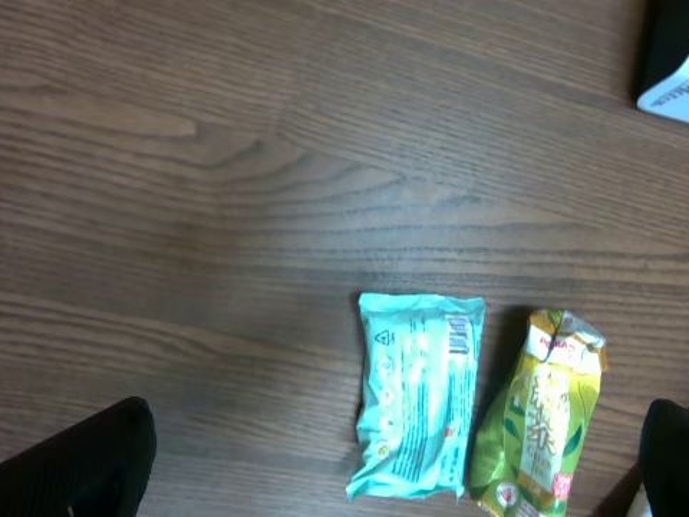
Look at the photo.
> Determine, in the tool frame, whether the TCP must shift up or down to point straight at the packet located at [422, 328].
For pointing at the packet located at [422, 328], the required vertical shift in the gripper's own frame is down.
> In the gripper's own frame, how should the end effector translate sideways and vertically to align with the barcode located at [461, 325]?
To center the barcode located at [461, 325] on the tool axis, the gripper moves 4.4 centimetres right and 9.5 centimetres down.
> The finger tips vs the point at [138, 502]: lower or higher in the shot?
The finger tips are higher in the shot.
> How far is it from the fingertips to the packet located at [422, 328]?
Looks like 19.5 centimetres.
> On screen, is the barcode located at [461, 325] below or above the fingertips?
The barcode located at [461, 325] appears above the fingertips in the photo.
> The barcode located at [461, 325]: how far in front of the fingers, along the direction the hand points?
The barcode located at [461, 325] is 17.7 centimetres ahead.
